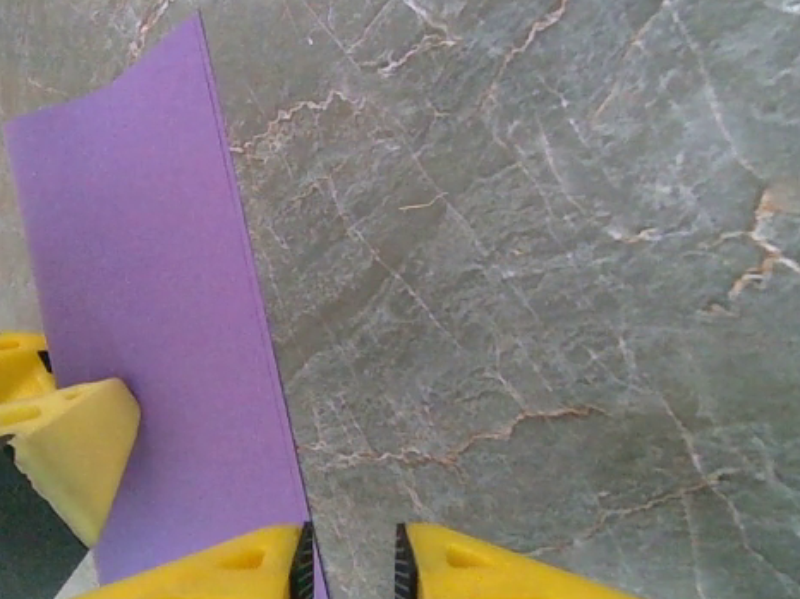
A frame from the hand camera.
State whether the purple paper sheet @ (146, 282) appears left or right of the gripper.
left
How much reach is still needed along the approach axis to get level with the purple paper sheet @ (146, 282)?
9.6 centimetres
